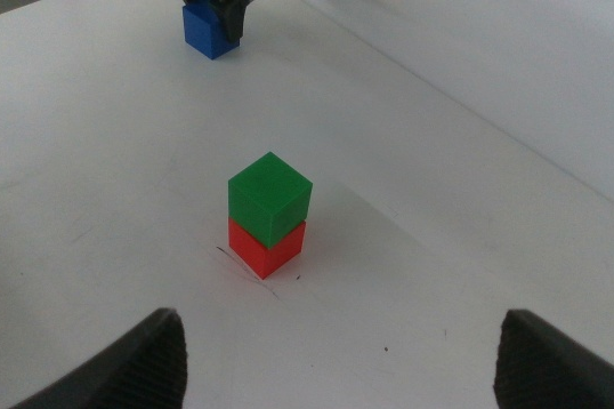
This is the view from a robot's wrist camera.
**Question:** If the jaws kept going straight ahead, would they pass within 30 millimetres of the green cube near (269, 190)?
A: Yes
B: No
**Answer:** B

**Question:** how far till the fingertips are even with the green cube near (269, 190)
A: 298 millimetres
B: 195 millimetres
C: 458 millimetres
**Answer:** A

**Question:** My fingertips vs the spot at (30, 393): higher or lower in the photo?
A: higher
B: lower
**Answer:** A

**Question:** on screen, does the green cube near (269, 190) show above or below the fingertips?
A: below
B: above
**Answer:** B

